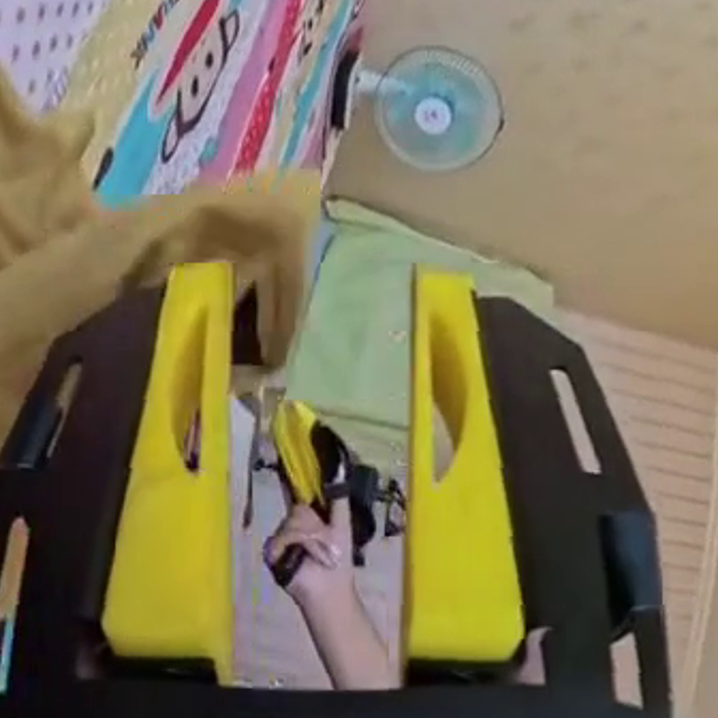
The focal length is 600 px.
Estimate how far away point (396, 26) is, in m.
1.511
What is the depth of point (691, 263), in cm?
209.0
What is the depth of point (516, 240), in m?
2.293
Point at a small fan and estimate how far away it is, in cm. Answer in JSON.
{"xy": [439, 110], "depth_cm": 142.6}
